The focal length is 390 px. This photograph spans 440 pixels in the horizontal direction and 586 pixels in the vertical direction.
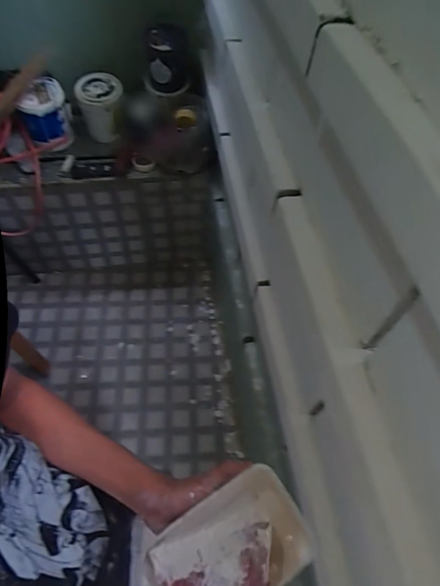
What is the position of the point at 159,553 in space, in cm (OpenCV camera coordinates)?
(-6.0, 25.9, 38.6)

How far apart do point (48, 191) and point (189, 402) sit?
3.170 ft

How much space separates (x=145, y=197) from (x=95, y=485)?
1.199m

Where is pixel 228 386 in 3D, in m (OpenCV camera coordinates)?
(0.036, 0.383, 1.596)

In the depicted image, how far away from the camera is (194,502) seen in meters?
0.426

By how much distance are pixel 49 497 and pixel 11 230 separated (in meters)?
1.322

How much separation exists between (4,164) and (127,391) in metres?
0.951

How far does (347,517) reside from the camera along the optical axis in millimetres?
658

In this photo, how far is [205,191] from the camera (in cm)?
154.1

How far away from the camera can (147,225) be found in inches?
63.48

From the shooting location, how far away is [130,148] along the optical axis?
4.846ft

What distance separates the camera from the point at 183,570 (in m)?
0.375

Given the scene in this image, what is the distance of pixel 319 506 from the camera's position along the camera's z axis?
2.360 ft

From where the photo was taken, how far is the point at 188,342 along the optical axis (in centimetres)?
167.8

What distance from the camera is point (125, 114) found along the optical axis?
138.2 cm

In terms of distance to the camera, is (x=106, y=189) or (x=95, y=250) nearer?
(x=106, y=189)

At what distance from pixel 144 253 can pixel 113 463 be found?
1.393 meters

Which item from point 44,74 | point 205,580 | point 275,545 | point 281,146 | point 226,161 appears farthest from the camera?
point 44,74

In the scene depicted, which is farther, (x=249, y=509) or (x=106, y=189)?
(x=106, y=189)

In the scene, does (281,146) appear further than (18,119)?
No

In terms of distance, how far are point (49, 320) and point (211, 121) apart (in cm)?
103.4

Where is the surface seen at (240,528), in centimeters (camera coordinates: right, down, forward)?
(2.1, 23.7, 39.0)

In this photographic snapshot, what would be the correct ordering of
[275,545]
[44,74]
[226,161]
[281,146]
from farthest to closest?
[44,74] > [226,161] > [281,146] > [275,545]
